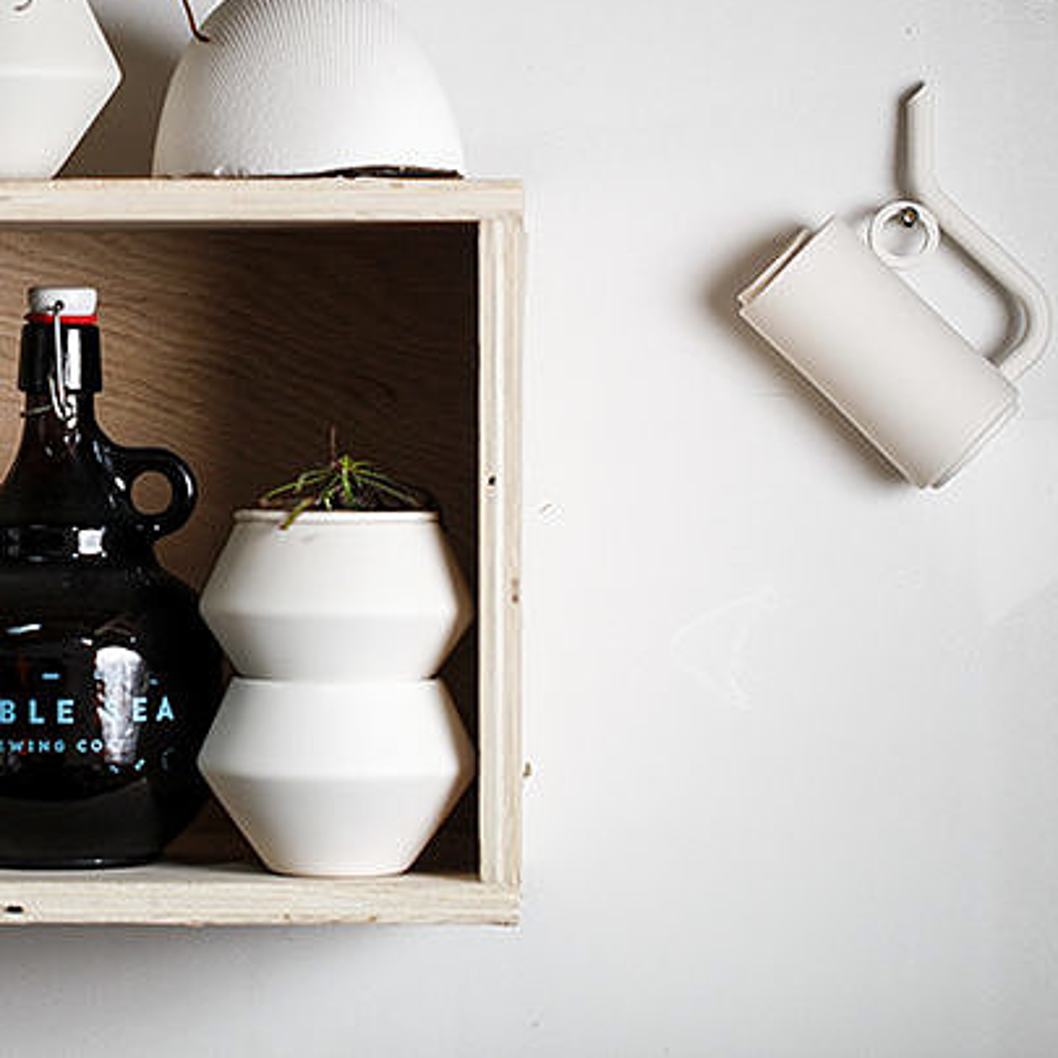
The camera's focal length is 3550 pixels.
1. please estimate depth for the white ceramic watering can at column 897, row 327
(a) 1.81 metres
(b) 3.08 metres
(a) 1.81 metres
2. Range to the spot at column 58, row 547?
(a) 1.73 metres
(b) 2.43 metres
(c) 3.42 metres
(a) 1.73 metres
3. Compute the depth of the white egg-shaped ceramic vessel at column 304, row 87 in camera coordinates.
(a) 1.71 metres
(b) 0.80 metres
(a) 1.71 metres
